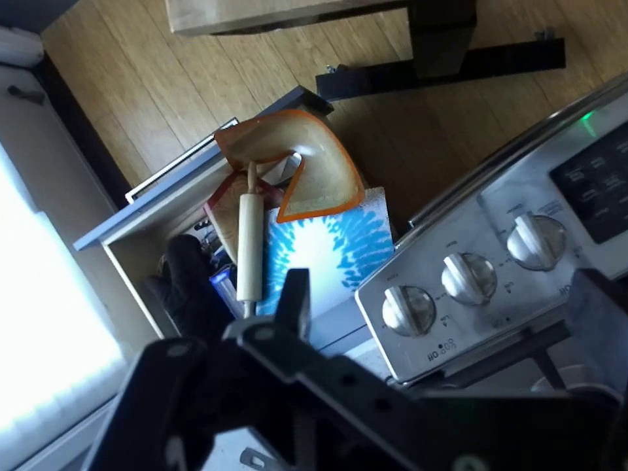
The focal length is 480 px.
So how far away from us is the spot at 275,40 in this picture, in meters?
Depth: 1.438 meters.
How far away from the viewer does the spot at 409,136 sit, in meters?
Somewhere near 1.365 meters.
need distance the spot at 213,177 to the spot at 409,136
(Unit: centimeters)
About 56.3 centimeters, straight-line.
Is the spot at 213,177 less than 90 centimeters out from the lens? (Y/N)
N.
